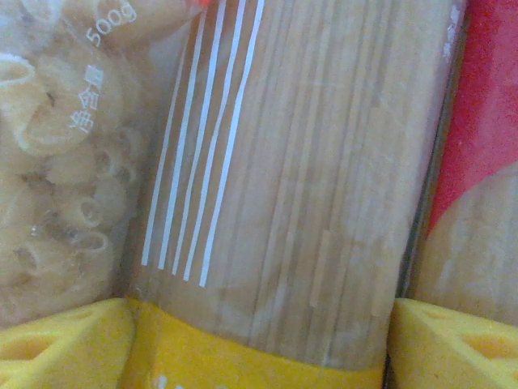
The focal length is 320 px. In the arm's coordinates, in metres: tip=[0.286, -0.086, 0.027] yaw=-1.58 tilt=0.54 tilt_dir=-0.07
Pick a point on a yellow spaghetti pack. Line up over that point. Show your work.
Yellow spaghetti pack: pixel (307, 162)
Spot straight below the gripper: (257, 315)
Offset right in the image ≈ 0.012 m
Offset up in the image ≈ 0.042 m
Image right, in the arm's axes = (cos(yaw), sin(yaw)) = (cos(-1.58), sin(-1.58)) = (-0.009, -1.000)
Image up, in the arm's axes = (-sin(yaw), cos(yaw)) = (1.000, -0.009)
Move = offset right * image right + offset up * image up = 0.012 * (-0.009, -1.000) + 0.042 * (1.000, -0.009) = (0.042, -0.012) m
Target = tip + move = (0.286, -0.086) + (0.042, -0.012) = (0.328, -0.098) m
Length of the move = sqrt(0.042^2 + (-0.012)^2) = 0.044 m
Lined up before moving (within 0.02 m)? 0.044 >= 0.02, so no
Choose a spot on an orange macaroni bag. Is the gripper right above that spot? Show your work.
Orange macaroni bag: pixel (57, 162)
Spot straight below the gripper: (257, 315)
Offset right in the image ≈ -0.047 m
Offset up in the image ≈ 0.041 m
Image right, in the arm's axes = (cos(yaw), sin(yaw)) = (cos(-1.58), sin(-1.58)) = (-0.009, -1.000)
Image up, in the arm's axes = (-sin(yaw), cos(yaw)) = (1.000, -0.009)
Move = offset right * image right + offset up * image up = -0.047 * (-0.009, -1.000) + 0.041 * (1.000, -0.009) = (0.041, 0.047) m
Target = tip + move = (0.286, -0.086) + (0.041, 0.047) = (0.327, -0.039) m
Length of the move = sqrt(0.041^2 + 0.047^2) = 0.062 m
Lined up (within 0.02 m)? 0.062 >= 0.02, so no
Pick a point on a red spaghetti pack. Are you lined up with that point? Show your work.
Red spaghetti pack: pixel (477, 121)
Spot straight below the gripper: (257, 315)
Offset right in the image ≈ 0.060 m
Offset up in the image ≈ 0.054 m
Image right, in the arm's axes = (cos(yaw), sin(yaw)) = (cos(-1.58), sin(-1.58)) = (-0.009, -1.000)
Image up, in the arm's axes = (-sin(yaw), cos(yaw)) = (1.000, -0.009)
Move = offset right * image right + offset up * image up = 0.060 * (-0.009, -1.000) + 0.054 * (1.000, -0.009) = (0.053, -0.060) m
Target = tip + move = (0.286, -0.086) + (0.053, -0.060) = (0.339, -0.146) m
Length of the move = sqrt(0.053^2 + (-0.060)^2) = 0.080 m
Lined up (within 0.02 m)? 0.080 >= 0.02, so no
